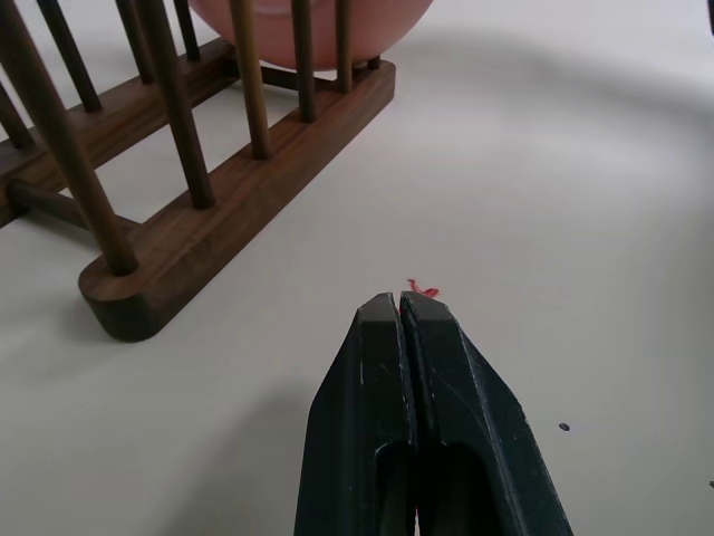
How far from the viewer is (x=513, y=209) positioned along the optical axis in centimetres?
18.2

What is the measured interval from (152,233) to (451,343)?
0.109 m

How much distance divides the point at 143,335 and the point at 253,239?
0.172 feet

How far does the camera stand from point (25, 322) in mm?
134

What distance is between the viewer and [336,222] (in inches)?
6.86

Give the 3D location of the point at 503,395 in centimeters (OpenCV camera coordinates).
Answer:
(2.2, 1.9, 6.7)

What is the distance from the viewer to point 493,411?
0.064 m

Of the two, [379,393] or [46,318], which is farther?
[46,318]

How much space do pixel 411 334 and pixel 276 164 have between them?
0.118 meters

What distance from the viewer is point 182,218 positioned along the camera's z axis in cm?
14.8

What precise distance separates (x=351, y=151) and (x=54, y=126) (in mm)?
136

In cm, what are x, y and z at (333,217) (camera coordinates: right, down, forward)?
(-1.0, -2.1, 17.7)

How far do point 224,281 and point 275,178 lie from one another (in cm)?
4.7

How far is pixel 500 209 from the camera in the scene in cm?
18.1

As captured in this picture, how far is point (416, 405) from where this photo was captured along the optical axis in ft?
0.216

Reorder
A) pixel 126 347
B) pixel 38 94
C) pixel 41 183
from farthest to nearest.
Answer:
1. pixel 41 183
2. pixel 126 347
3. pixel 38 94

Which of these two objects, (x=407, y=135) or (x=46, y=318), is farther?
(x=407, y=135)

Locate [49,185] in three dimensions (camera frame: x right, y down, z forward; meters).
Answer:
(-0.125, -0.035, 0.177)

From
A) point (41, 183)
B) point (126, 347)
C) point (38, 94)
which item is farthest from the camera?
point (41, 183)

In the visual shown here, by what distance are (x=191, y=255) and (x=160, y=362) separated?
3.4 cm

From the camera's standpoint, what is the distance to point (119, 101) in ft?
0.699

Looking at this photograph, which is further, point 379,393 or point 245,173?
point 245,173

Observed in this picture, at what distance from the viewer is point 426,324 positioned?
0.078 m
